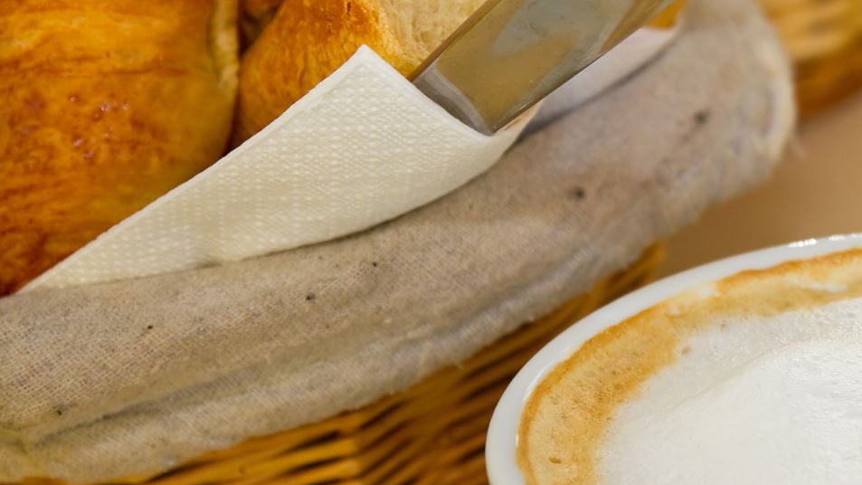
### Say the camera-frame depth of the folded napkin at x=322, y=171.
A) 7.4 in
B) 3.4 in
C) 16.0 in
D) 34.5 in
C

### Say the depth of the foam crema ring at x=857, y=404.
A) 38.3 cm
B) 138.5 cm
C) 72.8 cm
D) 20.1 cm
A

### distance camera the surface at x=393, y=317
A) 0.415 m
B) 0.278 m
A

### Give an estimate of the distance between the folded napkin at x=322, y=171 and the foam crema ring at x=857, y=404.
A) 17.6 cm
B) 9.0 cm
B

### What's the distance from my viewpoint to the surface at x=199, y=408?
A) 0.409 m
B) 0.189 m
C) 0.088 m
A

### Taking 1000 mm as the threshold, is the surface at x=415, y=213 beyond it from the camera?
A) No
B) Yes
A

